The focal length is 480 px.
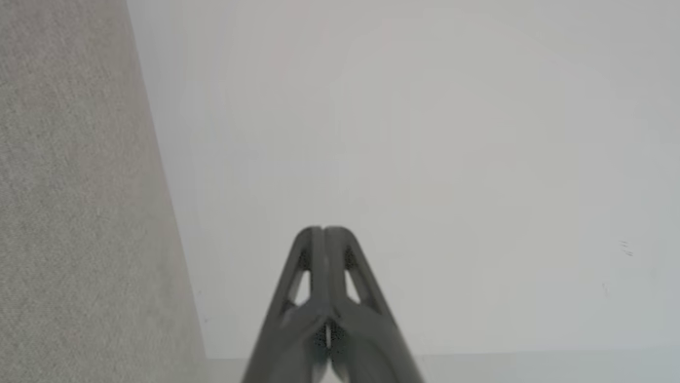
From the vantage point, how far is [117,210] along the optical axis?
0.319 m

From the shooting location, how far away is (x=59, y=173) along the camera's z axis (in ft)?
0.818

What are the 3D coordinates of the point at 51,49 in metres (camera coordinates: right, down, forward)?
(-0.152, -0.075, 0.245)

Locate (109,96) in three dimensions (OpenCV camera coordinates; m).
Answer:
(-0.153, -0.063, 0.313)

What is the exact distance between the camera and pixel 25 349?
221 mm

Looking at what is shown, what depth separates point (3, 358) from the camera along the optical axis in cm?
20.7

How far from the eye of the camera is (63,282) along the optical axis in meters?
0.252

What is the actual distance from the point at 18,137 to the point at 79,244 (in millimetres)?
75

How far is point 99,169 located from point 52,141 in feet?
0.167

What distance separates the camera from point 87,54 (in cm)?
28.4

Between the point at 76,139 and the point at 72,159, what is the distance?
0.041 feet

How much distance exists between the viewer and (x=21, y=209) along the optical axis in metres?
0.218

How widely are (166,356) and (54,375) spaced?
169 millimetres

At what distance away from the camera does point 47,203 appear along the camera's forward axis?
0.238 metres

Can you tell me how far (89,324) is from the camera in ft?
0.909

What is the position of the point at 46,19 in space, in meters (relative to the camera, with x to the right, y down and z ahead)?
(-0.153, -0.089, 0.240)
